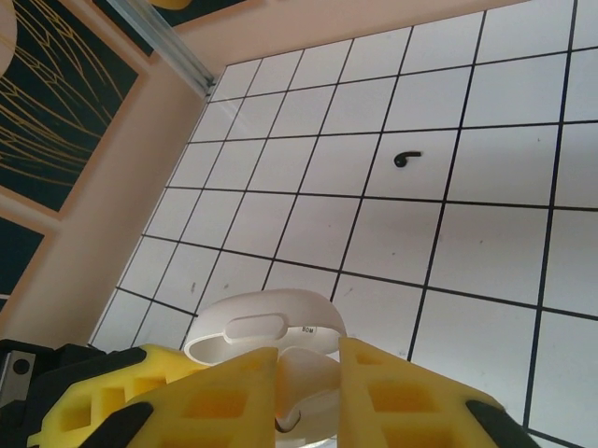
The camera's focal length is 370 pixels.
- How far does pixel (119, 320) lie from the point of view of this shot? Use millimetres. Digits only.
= 592
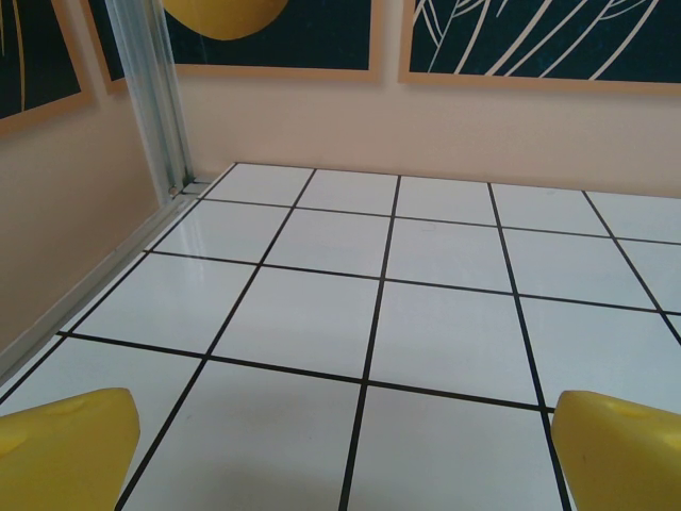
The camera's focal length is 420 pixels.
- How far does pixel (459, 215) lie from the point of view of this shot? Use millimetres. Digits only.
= 412
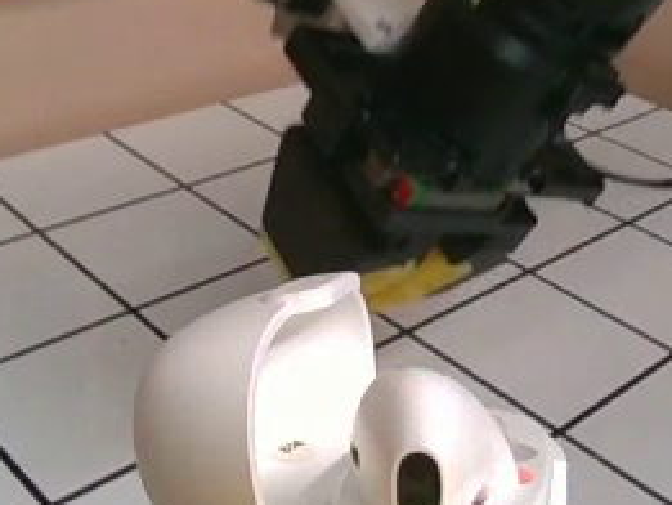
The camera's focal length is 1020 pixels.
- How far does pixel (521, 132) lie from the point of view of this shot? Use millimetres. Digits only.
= 295
